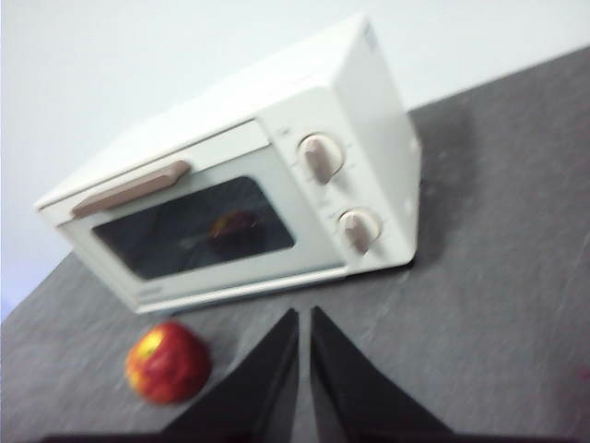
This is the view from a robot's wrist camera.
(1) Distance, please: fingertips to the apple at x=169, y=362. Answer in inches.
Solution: 11.7 inches.
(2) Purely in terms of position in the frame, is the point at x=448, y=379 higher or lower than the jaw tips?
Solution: Lower.
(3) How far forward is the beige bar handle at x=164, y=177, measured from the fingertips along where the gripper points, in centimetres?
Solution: 22.5 centimetres.
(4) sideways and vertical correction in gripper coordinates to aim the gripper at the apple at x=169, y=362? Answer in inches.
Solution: 4.7 inches left; 7.2 inches down.
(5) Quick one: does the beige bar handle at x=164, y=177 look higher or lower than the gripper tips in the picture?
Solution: Higher.
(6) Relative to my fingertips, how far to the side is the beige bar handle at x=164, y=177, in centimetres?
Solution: 11.3 centimetres left.
